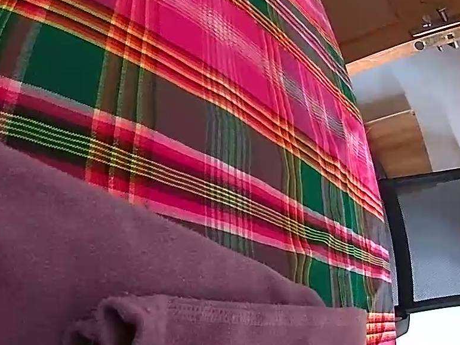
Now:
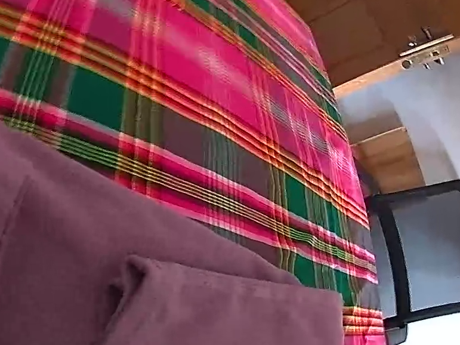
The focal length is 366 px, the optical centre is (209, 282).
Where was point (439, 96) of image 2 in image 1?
[449, 81]
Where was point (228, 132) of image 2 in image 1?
[235, 110]
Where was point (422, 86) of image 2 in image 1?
[435, 69]
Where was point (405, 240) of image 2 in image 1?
[410, 228]
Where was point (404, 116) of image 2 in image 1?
[412, 99]
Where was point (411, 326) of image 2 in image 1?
[413, 317]
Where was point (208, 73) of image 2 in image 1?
[214, 38]
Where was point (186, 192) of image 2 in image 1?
[181, 186]
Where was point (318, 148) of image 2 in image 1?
[334, 130]
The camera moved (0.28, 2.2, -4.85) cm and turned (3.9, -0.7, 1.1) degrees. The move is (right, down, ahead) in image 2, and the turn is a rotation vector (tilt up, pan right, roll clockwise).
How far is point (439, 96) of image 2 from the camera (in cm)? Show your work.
Same point in image 1: (449, 81)
Lens distortion: too large to triangulate
Estimated depth ≈ 107.5 cm
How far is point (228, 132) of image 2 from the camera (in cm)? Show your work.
Same point in image 1: (235, 110)
Lens distortion: too large to triangulate
Estimated depth ≈ 26.3 cm
